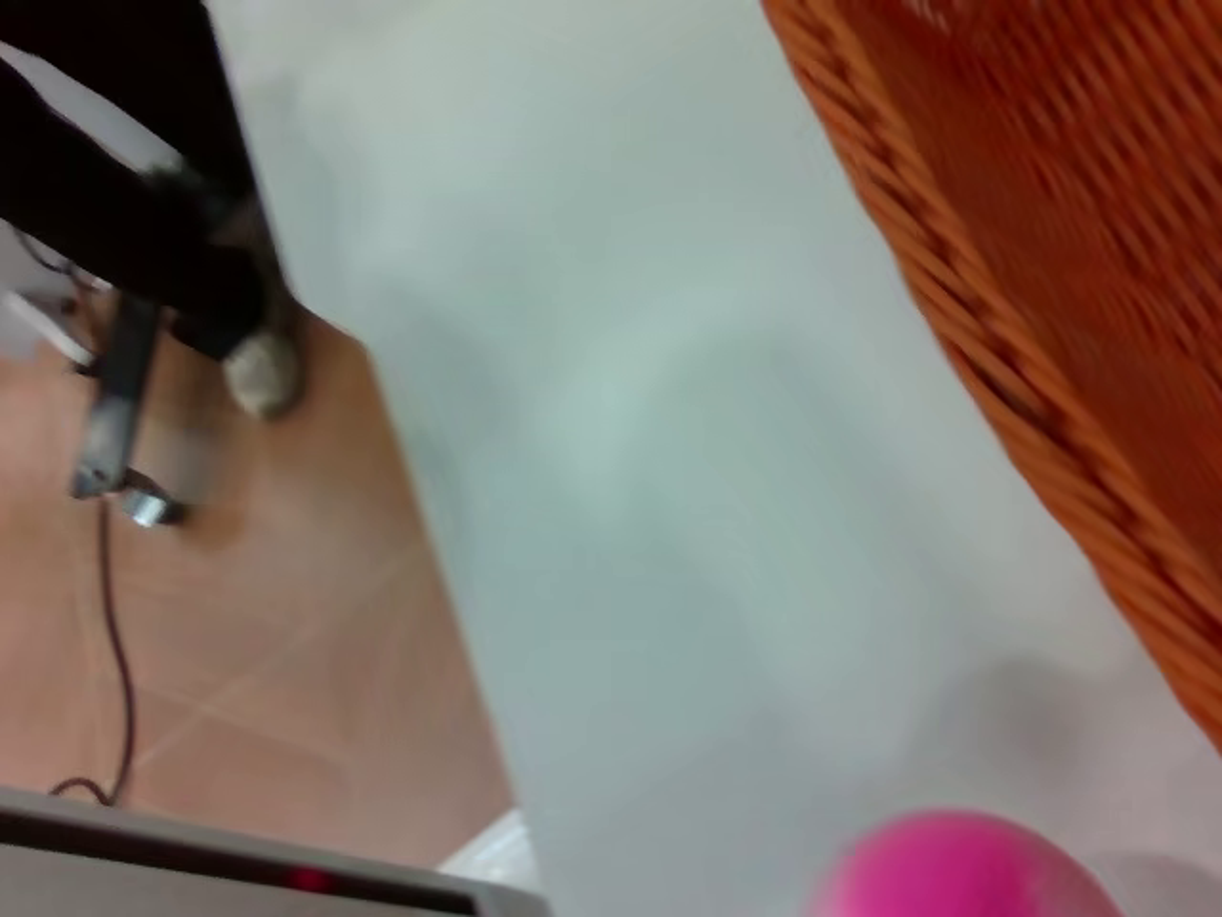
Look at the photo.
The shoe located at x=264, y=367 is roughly 0.13 metres across.
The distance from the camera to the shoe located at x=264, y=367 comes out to 1.86 metres.
